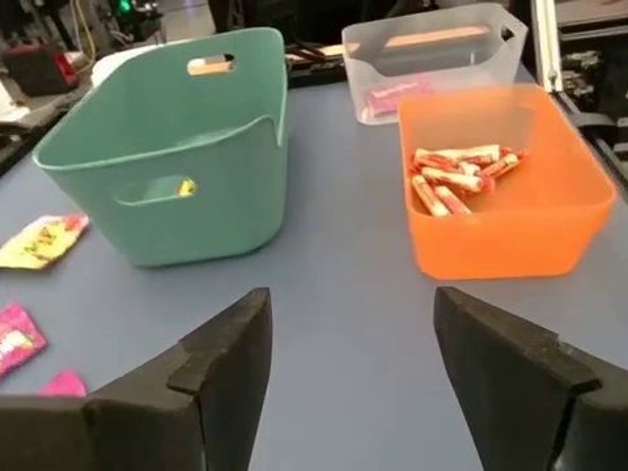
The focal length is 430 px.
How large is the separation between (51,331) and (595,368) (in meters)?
0.38

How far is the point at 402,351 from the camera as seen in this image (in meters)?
0.27

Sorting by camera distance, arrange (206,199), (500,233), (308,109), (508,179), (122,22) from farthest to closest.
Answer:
1. (122,22)
2. (308,109)
3. (508,179)
4. (206,199)
5. (500,233)

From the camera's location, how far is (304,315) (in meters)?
0.31

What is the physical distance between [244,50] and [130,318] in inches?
12.68

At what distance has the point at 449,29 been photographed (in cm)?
57.0

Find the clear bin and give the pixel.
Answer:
[436, 46]

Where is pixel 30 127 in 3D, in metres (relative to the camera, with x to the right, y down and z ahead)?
(-0.444, -0.169, 0.660)

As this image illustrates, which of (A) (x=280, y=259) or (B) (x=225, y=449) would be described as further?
(A) (x=280, y=259)

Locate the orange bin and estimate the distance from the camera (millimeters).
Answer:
[508, 223], 261 millimeters

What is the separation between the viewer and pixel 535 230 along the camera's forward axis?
26.4cm

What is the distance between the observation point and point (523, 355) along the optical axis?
69mm

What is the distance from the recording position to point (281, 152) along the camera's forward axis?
0.36 meters

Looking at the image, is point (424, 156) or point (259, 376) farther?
point (424, 156)

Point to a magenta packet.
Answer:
[397,94]

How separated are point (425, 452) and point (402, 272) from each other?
0.442 feet

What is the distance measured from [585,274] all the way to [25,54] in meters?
4.42

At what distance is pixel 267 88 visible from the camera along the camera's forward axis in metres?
0.51

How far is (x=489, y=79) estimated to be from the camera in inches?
18.50

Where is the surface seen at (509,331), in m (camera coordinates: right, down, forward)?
(0.036, 0.018, 0.078)
